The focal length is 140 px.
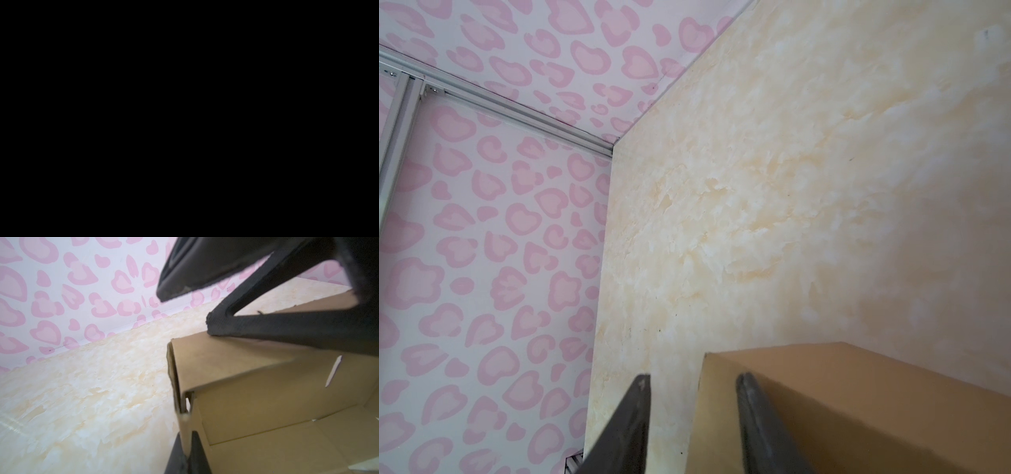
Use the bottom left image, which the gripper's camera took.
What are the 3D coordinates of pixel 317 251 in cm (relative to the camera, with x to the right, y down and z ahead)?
(5.8, -4.4, 6.7)

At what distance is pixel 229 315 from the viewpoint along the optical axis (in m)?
0.082

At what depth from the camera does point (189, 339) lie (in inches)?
3.45

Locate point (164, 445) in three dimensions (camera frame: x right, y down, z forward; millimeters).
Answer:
(-35, 113, 192)

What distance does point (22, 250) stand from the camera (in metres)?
0.335

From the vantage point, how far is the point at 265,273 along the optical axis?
0.239ft

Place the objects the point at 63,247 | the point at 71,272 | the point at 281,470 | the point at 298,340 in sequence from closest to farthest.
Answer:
the point at 298,340 → the point at 281,470 → the point at 63,247 → the point at 71,272

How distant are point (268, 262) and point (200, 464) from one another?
0.319 feet

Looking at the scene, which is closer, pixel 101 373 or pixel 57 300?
pixel 101 373

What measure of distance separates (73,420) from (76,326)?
322 mm

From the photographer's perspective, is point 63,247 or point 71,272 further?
point 71,272

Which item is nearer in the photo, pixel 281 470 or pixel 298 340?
pixel 298 340

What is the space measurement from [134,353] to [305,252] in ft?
1.179

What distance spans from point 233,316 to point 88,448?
0.841 feet

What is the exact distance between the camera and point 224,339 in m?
0.081

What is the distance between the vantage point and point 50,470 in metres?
0.190

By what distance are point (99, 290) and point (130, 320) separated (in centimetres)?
11.8

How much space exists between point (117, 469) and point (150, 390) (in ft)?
0.385

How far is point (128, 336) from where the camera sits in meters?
0.440

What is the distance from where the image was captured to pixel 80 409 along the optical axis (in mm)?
260

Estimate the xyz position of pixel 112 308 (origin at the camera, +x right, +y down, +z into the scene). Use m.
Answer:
(-0.250, -0.142, 0.463)

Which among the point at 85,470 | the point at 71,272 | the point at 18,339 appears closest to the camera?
the point at 85,470

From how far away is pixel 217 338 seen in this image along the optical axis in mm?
84
